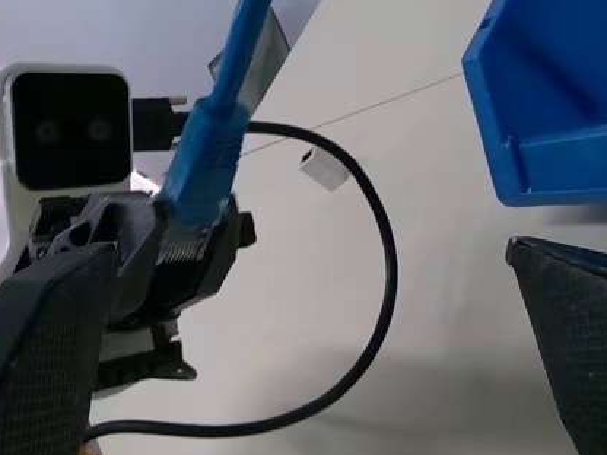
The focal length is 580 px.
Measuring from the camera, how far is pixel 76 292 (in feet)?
0.260

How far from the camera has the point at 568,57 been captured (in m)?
0.251

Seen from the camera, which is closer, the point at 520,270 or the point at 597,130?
the point at 520,270

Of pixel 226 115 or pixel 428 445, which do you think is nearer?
pixel 226 115

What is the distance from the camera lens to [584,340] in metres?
0.085

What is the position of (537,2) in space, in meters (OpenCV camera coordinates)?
(0.098, -0.094, 0.245)

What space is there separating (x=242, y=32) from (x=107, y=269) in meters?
0.045

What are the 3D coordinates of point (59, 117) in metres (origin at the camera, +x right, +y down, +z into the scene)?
(-0.084, -0.038, 0.190)

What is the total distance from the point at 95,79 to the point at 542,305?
0.525 feet

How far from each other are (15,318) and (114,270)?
0.032 m

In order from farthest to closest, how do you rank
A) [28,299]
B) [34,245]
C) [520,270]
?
[34,245] → [520,270] → [28,299]

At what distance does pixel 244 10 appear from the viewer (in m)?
0.093

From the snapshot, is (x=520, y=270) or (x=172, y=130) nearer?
(x=520, y=270)

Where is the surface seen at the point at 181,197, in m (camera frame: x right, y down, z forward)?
(-0.025, -0.006, 0.115)

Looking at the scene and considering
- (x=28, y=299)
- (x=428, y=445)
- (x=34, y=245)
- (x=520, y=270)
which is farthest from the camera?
(x=428, y=445)

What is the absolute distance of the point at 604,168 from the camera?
8.03 inches

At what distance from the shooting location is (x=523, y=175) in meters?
0.234

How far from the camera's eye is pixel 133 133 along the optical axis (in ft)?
0.699

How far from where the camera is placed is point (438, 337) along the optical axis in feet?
0.904

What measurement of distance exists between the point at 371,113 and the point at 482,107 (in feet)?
0.836

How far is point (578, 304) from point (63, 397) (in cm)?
7.2

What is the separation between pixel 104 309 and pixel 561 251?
0.242ft

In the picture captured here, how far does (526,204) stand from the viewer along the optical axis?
9.29 inches
